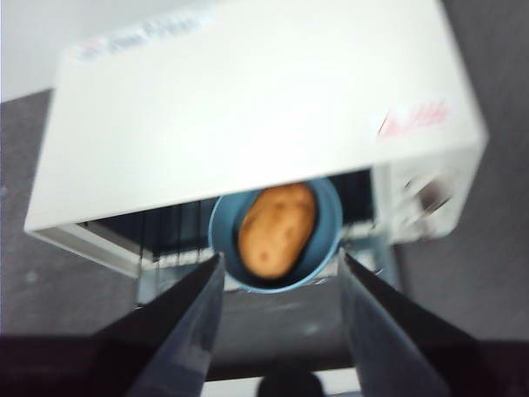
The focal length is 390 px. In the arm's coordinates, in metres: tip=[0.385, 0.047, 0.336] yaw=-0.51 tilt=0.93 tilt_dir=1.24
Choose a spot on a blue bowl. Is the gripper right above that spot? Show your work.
Blue bowl: at (326, 214)
Going straight down, the gripper lands at: (330, 332)
Error right in the picture ≈ -0.006 m
Error up in the picture ≈ 0.117 m
Picture right, in the arm's axes = (cos(yaw), sin(yaw)) = (cos(-0.51), sin(-0.51)) = (0.873, -0.488)
Picture up, in the arm's axes = (-sin(yaw), cos(yaw)) = (0.488, 0.873)
Move = error right × picture right + error up × picture up = -0.006 × (0.873, -0.488) + 0.117 × (0.488, 0.873) = (0.052, 0.105) m
Goal = tip + move = (0.385, 0.047) + (0.052, 0.105) = (0.437, 0.152) m
Distance to move = √(0.052² + 0.105²) = 0.117 m
Lined up (within 0.02 m)? 0.117 ≥ 0.02, so no
